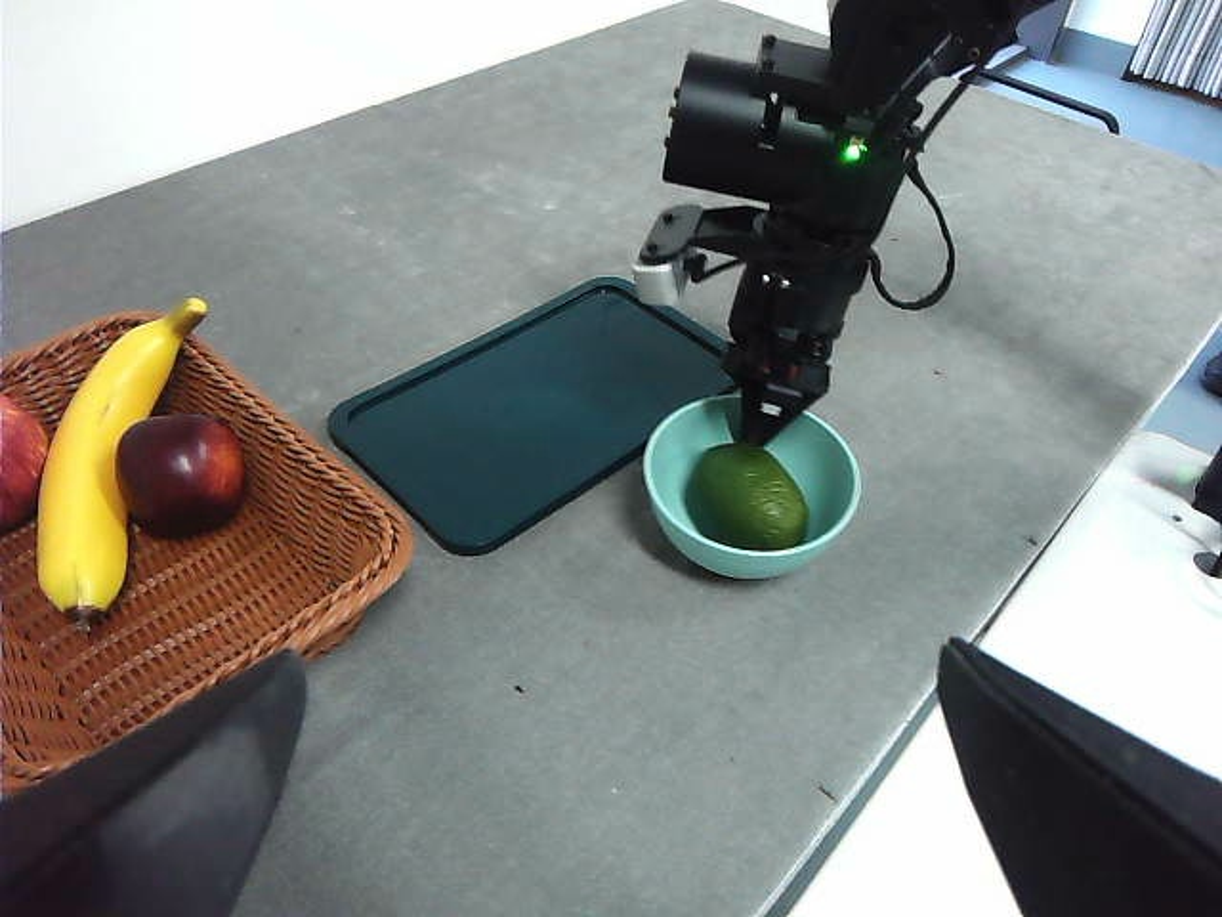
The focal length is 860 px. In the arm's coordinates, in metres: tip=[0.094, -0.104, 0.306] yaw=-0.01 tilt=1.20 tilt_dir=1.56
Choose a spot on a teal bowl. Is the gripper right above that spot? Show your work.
Teal bowl: pixel (825, 532)
Where the gripper would land: below the image
Offset right in the image ≈ 0.111 m
Offset up in the image ≈ 0.261 m
Image right, in the arm's axes = (cos(yaw), sin(yaw)) = (cos(-0.01), sin(-0.01)) = (1.000, -0.010)
Image up, in the arm's axes = (-sin(yaw), cos(yaw)) = (0.010, 1.000)
Move = offset right × image right + offset up × image up = 0.111 × (1.000, -0.010) + 0.261 × (0.010, 1.000) = (0.114, 0.260) m
New position = tip + move = (0.094, -0.104) + (0.114, 0.260) = (0.208, 0.156) m
Length of the move = √(0.114² + 0.260²) = 0.284 m
Lined up (within 0.02 m)? 0.284 ≥ 0.02, so no
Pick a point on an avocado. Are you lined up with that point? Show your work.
Avocado: pixel (747, 495)
Where the gripper would land: below the image
Offset right in the image ≈ 0.068 m
Offset up in the image ≈ 0.277 m
Image right, in the arm's axes = (cos(yaw), sin(yaw)) = (cos(-0.01), sin(-0.01)) = (1.000, -0.010)
Image up, in the arm's axes = (-sin(yaw), cos(yaw)) = (0.010, 1.000)
Move = offset right × image right + offset up × image up = 0.068 × (1.000, -0.010) + 0.277 × (0.010, 1.000) = (0.071, 0.276) m
New position = tip + move = (0.094, -0.104) + (0.071, 0.276) = (0.165, 0.172) m
Length of the move = √(0.071² + 0.276²) = 0.285 m
Lined up (within 0.02 m)? 0.285 ≥ 0.02, so no
